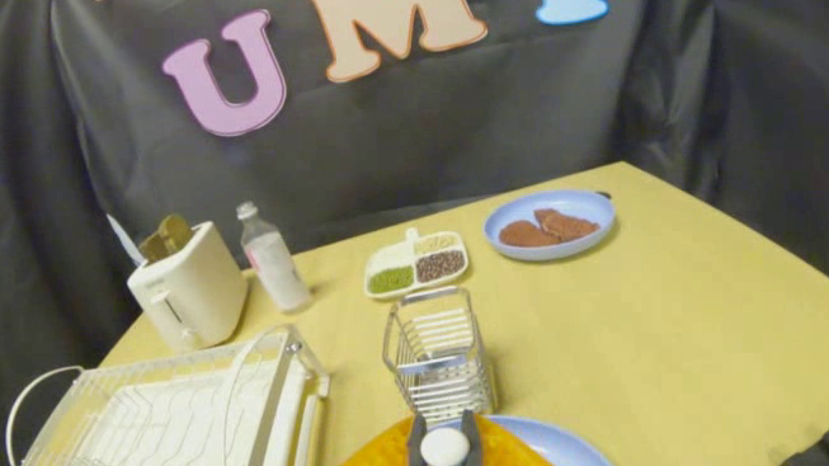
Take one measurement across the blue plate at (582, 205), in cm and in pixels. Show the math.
Real size ≈ 20.4 cm
Opposite edges: (485, 232), (614, 218)
Apparent size = √((614 − 485)² + (232 − 218)²) = 130 px
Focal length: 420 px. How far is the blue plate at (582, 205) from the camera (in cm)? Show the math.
Depth = focal length × real size ÷ apparent size = 420 × 20.4 ÷ 130 = 65.9 cm
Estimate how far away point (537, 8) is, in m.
0.730
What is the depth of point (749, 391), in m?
0.274
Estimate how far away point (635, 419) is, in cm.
30.1
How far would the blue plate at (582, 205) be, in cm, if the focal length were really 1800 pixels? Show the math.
Depth = focal length × real size ÷ apparent size = 1800 × 20.4 ÷ 130 = 282.5 cm
